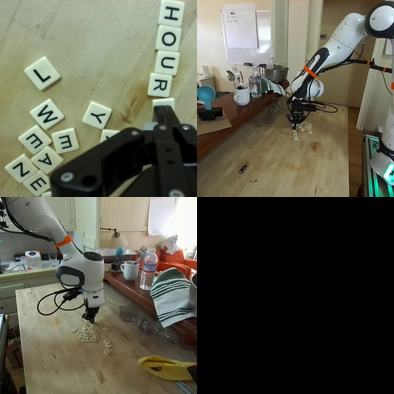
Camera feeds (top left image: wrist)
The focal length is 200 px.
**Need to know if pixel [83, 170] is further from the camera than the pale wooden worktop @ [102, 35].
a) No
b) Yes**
a

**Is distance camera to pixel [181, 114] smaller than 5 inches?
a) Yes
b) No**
b

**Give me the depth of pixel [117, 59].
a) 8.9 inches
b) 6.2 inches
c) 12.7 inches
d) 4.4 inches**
b

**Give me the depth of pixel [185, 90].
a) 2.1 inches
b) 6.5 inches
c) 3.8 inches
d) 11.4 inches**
b

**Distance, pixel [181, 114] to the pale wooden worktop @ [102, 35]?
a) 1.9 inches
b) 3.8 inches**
b

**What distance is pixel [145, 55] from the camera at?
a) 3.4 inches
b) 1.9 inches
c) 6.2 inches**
c

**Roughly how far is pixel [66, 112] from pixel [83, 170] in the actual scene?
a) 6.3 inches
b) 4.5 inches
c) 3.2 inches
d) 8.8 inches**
c

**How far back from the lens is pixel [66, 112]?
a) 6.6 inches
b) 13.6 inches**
a

